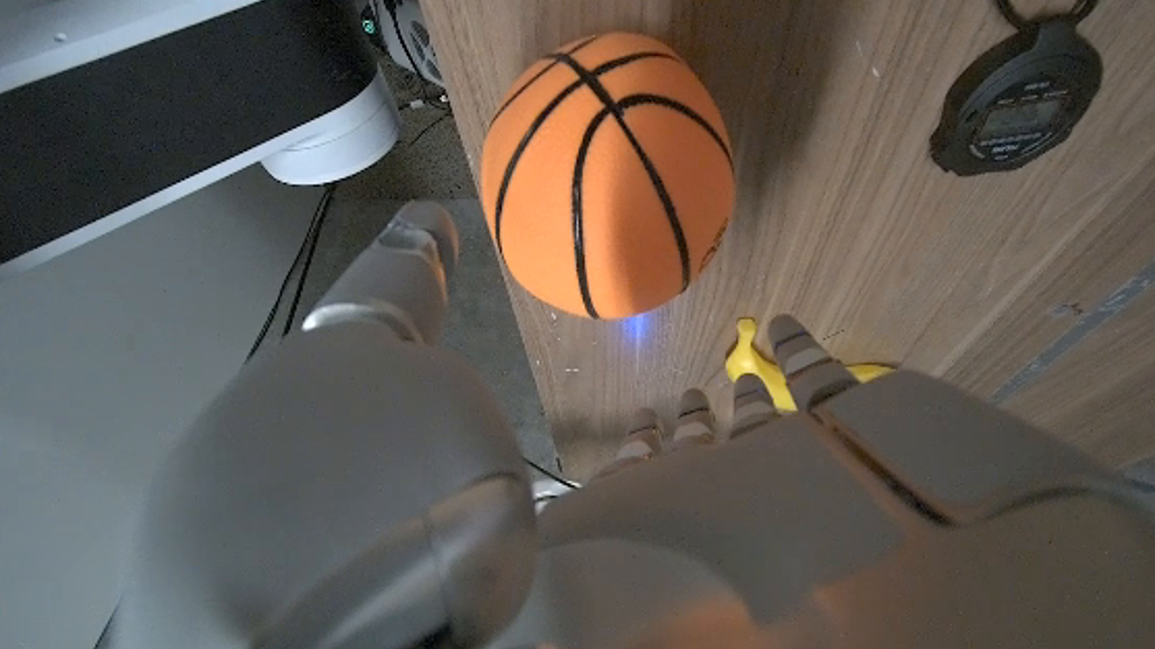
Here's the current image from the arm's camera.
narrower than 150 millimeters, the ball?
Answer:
yes
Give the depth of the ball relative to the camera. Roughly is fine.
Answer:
The z-distance from the camera to the ball is 169 millimeters.
